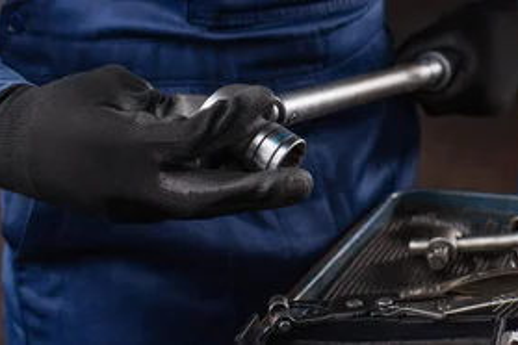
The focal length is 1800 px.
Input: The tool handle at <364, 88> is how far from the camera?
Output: 1283 mm
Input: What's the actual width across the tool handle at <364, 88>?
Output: 19 mm
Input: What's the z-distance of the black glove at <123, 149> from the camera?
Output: 1070 mm
